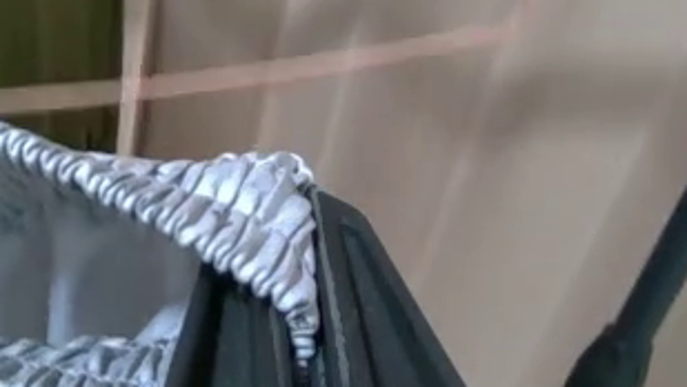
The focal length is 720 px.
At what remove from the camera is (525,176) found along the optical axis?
2.175 ft

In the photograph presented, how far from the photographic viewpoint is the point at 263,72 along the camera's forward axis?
26.60 inches

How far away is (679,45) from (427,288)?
11.56 inches

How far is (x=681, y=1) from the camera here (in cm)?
59.3

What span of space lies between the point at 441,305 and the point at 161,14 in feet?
1.274

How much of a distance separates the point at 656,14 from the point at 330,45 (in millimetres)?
255

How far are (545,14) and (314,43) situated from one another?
19.0cm

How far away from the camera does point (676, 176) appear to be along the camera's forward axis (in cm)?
63.8

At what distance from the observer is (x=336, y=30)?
2.126 feet

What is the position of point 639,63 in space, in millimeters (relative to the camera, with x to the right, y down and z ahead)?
(229, -100, 613)

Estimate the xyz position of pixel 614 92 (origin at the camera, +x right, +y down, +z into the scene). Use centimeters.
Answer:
(21.5, -8.0, 62.5)

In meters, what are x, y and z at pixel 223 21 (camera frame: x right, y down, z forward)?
(-0.110, -0.156, 0.661)

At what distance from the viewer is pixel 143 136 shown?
729mm

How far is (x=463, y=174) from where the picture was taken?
0.670 metres

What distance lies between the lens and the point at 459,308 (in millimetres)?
724

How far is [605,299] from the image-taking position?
2.266ft

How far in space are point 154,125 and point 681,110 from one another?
1.524ft

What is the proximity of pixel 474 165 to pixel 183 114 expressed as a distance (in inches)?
11.01
